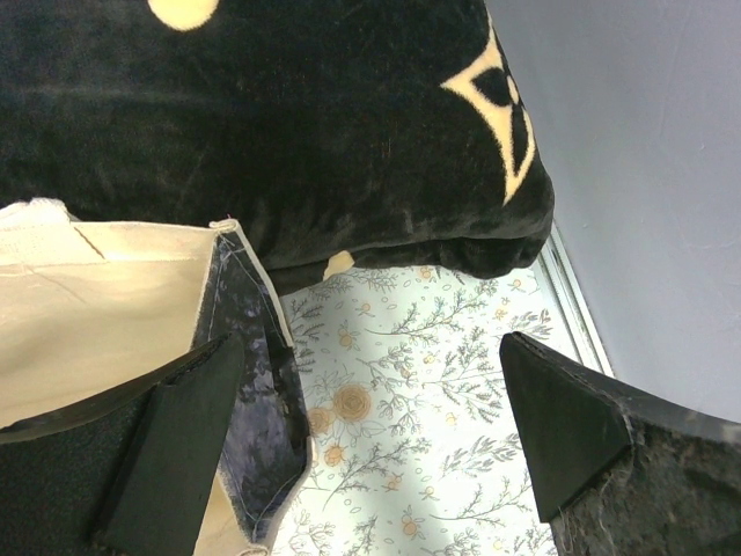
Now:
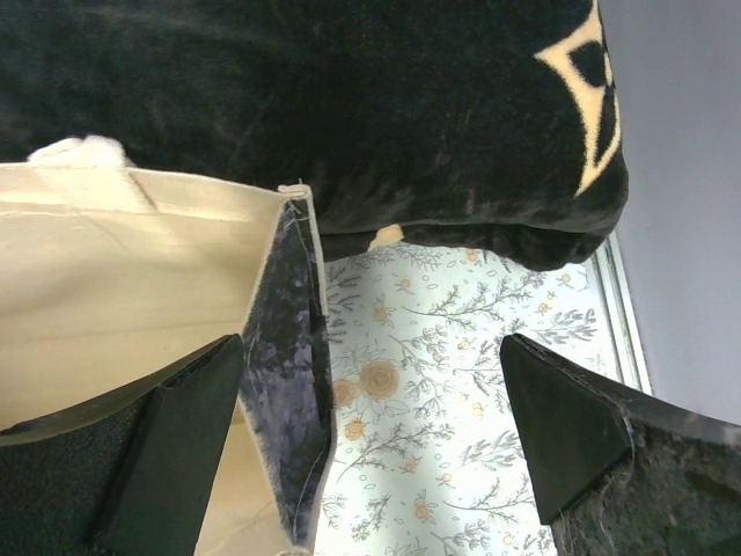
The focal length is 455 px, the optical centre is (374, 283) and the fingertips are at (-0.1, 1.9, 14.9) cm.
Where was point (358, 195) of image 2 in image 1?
[302, 227]
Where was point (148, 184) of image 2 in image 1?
[93, 235]
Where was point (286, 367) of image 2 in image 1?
[246, 391]
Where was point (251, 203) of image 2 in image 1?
[189, 241]
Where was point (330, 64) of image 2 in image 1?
[257, 113]
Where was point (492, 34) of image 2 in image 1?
[399, 71]
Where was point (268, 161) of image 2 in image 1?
[212, 206]
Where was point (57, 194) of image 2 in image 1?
[8, 254]
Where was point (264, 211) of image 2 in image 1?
[202, 247]
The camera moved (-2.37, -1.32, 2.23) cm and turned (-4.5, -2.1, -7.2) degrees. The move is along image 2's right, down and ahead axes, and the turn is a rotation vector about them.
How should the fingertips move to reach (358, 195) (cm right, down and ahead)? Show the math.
Match in image 1: (302, 227)
Lens distortion: small
Corrected for the turn = (302, 227) rotated by (4.5, 2.1, 7.2) degrees = (328, 183)
Parallax in x = 328 - 358 = -30 px
Pixels from centre = 328 - 374 = -46 px
Depth = (focal length · move right - pixels from centre · move ahead) / parallax = (455 · (-2.37) - (-46) · 2.23) / (-30) = (-1078.35 - (-102.58)) / (-30) = -975.77 / (-30) = 32.5 cm
Right of the camera = (x - centre x) · depth / focal length = (358 - 374) · 32.5 / 455 = -1.1 cm
Down from the camera = (y - centre y) · depth / focal length = (195 - 283) · 32.5 / 455 = -6.3 cm
Offset = (right, down, depth) - fingertips = (-1.1, -6.3, 32.5) - (-0.1, 1.9, 14.9) = (-1.0, -8.2, 17.6) cm
Between the fingers? no
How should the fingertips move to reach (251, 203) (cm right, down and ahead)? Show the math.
Match in image 1: (189, 241)
Lens distortion: small
Corrected for the turn = (189, 241) rotated by (4.5, 2.1, 7.2) degrees = (215, 184)
Parallax in x = 215 - 251 = -36 px
Pixels from centre = 215 - 374 = -159 px
Depth = (focal length · move right - pixels from centre · move ahead) / parallax = (455 · (-2.37) - (-159) · 2.23) / (-36) = (-1078.35 - (-354.57)) / (-36) = -723.78 / (-36) = 20.1 cm
Right of the camera = (x - centre x) · depth / focal length = (251 - 374) · 20.1 / 455 = -5.4 cm
Down from the camera = (y - centre y) · depth / focal length = (203 - 283) · 20.1 / 455 = -3.5 cm
Offset = (right, down, depth) - fingertips = (-5.4, -3.5, 20.1) - (-0.1, 1.9, 14.9) = (-5.3, -5.4, 5.2) cm
Between the fingers? no
